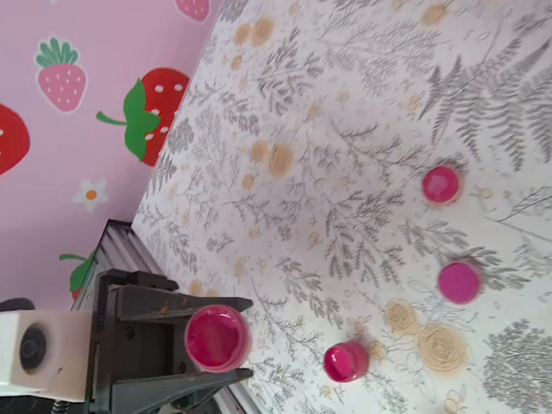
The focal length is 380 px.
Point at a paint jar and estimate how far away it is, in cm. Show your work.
Location: (218, 331)
Edges: (184, 338), (250, 338)
Apparent span = 250 − 184 = 66 px
Real span ≈ 3.4 cm
Distance = focal length × real span / apparent span = 380 × 3.4 / 66 = 19.6 cm
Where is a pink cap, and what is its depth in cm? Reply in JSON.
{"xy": [460, 277], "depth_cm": 30.6}
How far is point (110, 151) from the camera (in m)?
0.65
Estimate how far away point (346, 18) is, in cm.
42.5
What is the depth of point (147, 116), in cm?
65.5
